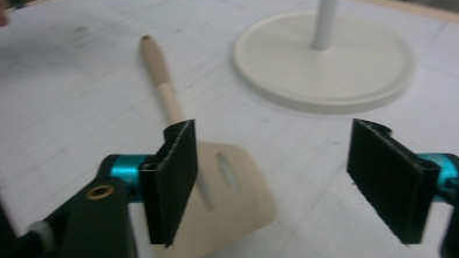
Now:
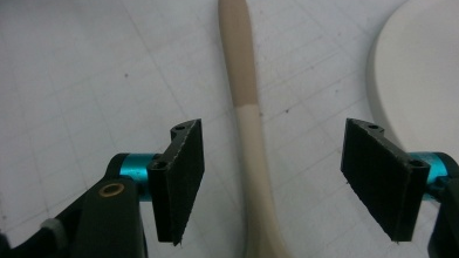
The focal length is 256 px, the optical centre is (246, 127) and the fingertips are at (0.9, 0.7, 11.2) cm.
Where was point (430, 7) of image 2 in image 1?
[258, 30]
